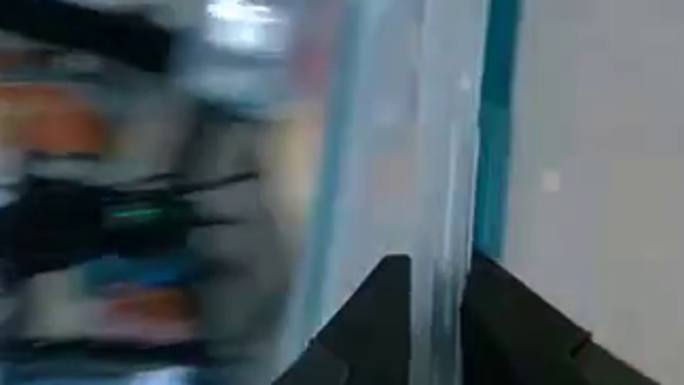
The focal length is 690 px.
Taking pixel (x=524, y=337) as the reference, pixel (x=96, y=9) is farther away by 488 millimetres.
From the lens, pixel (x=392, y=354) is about 70 millimetres away.
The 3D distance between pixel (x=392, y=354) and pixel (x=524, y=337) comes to 14 millimetres.
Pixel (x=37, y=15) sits 547 millimetres from the camera.
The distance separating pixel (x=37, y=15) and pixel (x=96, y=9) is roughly 45 millimetres.
